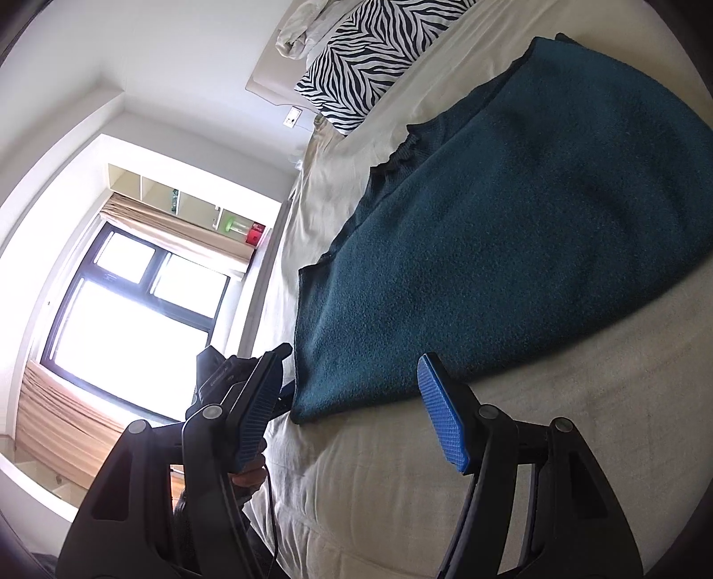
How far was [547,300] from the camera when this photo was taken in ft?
0.392

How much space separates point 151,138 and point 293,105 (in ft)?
4.040

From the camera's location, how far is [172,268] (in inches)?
86.75

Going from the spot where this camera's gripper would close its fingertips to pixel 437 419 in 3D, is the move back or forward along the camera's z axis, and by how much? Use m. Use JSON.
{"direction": "back", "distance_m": 0.043}

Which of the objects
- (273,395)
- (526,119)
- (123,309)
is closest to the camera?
(273,395)

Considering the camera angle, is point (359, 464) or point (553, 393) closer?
point (553, 393)

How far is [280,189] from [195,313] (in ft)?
4.356

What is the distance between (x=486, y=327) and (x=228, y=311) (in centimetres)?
244.4

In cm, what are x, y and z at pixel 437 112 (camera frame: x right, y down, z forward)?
(11.3, -22.9, 29.7)

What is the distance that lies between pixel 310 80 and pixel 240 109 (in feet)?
4.592

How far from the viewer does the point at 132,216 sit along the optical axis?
191.4 cm

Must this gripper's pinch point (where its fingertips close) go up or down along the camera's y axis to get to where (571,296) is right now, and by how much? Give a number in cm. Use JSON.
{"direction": "up", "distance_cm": 3.2}

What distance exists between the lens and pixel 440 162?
9.74 inches

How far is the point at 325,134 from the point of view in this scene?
1096 millimetres

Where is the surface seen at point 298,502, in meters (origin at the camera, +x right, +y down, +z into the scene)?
(-0.065, 0.263, 0.258)

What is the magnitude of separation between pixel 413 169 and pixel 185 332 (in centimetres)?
242.6

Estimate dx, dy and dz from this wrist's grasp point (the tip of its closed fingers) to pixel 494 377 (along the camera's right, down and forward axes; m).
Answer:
(0.080, 0.014, 0.006)

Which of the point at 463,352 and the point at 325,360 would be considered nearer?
the point at 463,352

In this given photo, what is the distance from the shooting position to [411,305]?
0.221 meters

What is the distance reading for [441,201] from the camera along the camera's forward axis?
0.228 metres

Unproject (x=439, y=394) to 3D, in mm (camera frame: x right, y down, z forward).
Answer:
(30, 37, 87)

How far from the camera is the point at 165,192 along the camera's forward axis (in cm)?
202.0

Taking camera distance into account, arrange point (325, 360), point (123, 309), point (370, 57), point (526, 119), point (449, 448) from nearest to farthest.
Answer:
point (449, 448) < point (526, 119) < point (325, 360) < point (370, 57) < point (123, 309)

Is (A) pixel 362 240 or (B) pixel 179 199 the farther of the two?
(B) pixel 179 199

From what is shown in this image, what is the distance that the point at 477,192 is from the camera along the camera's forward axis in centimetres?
19.0

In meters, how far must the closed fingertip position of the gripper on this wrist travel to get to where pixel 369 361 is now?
0.120

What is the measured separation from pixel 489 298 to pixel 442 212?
0.097 metres
